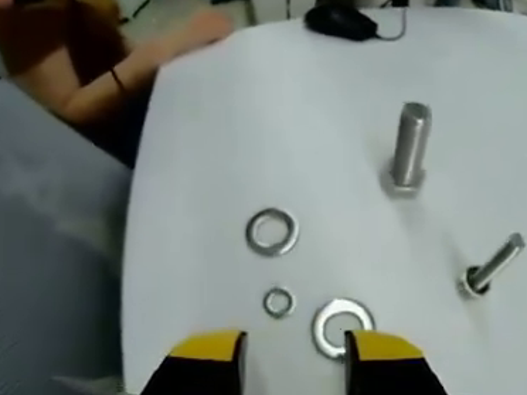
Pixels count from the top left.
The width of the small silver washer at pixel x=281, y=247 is 1.4 inches.
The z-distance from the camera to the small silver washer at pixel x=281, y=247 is 7.6 inches.
